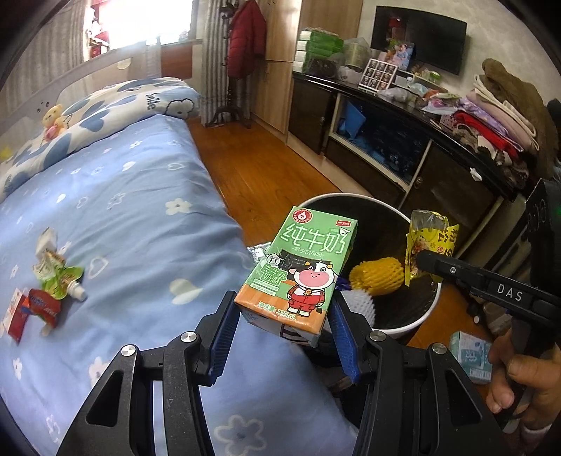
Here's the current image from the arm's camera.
camera to the spot at (420,116) longer than camera to the spot at (229,309)? Return a boolean. True
camera to the spot at (414,114) longer than camera to the spot at (207,156)? Return a boolean. False
camera to the spot at (304,154) longer than camera to the spot at (327,306)? Return a boolean. True
Find the distance between the spot at (295,377) and the camera. 0.181 meters.
How far apart are the spot at (229,309) and the spot at (420,116) in real space, point to point? 1.027 meters.
